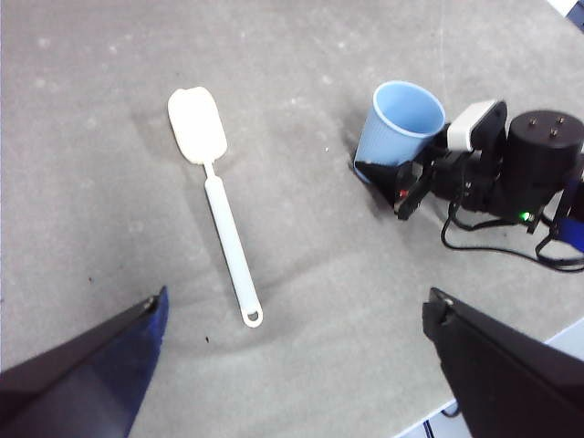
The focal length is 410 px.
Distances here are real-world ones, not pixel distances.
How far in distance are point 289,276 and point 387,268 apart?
11.4 cm

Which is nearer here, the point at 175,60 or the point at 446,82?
the point at 175,60

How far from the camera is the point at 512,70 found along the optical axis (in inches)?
28.79

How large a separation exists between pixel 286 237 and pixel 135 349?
1.165 feet

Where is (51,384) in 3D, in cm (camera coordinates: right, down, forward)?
(-4.7, 3.1, 7.9)

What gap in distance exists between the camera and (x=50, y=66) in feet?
1.679

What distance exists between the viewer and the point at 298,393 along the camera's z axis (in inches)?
14.99

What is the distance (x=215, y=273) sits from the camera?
42.3 cm

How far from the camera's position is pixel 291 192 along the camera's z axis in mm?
497

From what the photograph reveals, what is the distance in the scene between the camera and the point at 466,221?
53.1cm

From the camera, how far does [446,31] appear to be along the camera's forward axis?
0.751 metres

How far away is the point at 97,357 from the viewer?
0.302 feet

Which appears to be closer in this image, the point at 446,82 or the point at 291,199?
the point at 291,199

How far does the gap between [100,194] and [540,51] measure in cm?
80.4

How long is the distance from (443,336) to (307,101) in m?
0.503

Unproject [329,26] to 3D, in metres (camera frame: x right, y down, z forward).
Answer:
(0.050, -0.315, 0.680)

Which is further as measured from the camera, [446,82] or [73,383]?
[446,82]
